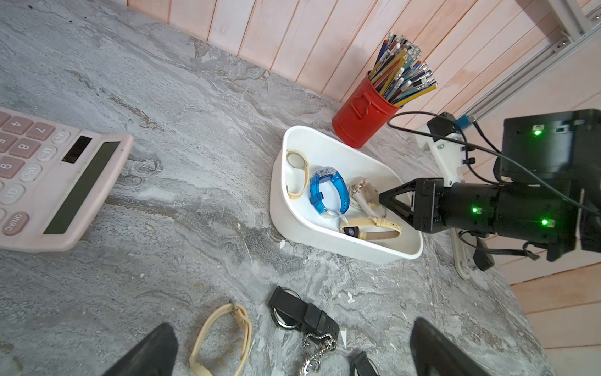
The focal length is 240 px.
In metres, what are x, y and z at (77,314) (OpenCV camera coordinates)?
(-0.179, 0.095, 0.182)

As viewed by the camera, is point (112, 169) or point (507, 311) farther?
point (507, 311)

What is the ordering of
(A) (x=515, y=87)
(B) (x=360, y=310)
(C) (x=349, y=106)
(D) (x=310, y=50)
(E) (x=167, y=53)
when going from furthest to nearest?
(A) (x=515, y=87) > (D) (x=310, y=50) > (C) (x=349, y=106) > (E) (x=167, y=53) > (B) (x=360, y=310)

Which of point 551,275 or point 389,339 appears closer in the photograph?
point 389,339

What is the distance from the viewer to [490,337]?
0.437 meters

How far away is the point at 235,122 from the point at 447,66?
578 millimetres

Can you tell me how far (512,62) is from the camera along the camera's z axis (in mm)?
662

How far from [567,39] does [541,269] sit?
0.515 meters

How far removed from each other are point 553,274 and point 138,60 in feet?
3.058

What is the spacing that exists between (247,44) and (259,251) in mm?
416

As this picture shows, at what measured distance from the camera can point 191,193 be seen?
28.3 centimetres

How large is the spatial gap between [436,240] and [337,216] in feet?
0.890

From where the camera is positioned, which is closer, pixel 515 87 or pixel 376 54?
pixel 376 54

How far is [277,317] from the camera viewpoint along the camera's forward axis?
0.837ft

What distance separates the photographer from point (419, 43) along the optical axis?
0.576 m

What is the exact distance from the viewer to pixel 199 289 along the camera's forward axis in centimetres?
23.6

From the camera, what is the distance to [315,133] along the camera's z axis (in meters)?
0.366

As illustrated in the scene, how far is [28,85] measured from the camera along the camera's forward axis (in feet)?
0.826

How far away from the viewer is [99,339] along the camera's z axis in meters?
0.182

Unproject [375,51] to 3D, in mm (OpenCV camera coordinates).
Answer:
(173, -295, 569)

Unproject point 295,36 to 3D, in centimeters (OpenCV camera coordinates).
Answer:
(-1.2, -29.7, 50.9)

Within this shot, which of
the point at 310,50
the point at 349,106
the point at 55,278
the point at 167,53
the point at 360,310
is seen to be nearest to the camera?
the point at 55,278

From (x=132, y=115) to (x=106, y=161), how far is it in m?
0.107
